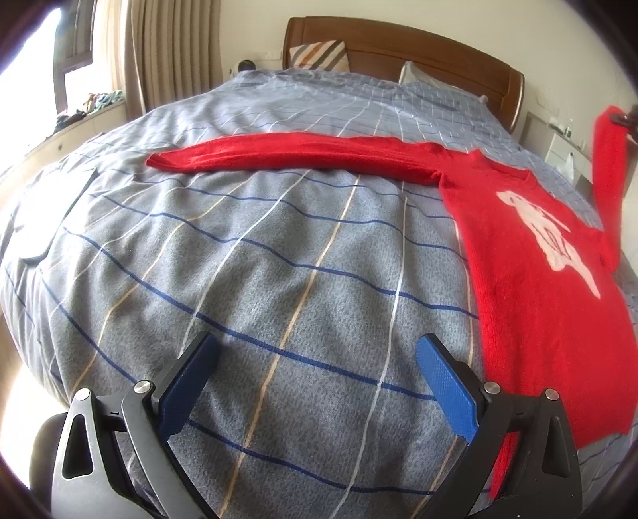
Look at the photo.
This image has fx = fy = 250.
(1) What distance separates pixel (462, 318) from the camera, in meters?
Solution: 0.121 m.
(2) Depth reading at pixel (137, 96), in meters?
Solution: 1.038 m.
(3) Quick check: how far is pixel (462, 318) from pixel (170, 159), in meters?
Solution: 0.319 m.
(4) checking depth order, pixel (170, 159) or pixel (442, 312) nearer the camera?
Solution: Pixel (442, 312).
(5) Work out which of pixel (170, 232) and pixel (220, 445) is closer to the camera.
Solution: Pixel (220, 445).
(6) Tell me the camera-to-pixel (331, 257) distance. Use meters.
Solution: 0.147 m.
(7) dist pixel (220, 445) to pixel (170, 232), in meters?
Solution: 0.131 m.
